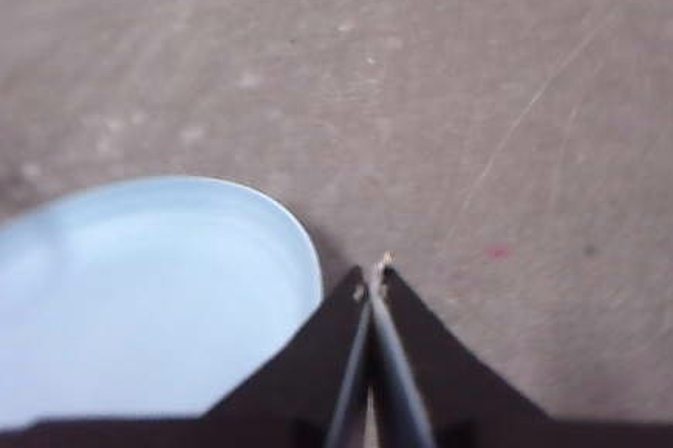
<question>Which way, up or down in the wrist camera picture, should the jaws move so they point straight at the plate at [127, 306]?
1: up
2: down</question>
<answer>2: down</answer>
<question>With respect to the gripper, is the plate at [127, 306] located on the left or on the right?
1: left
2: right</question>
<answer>1: left</answer>
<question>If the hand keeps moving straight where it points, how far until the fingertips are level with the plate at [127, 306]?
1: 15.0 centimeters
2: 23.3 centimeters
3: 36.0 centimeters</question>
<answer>1: 15.0 centimeters</answer>
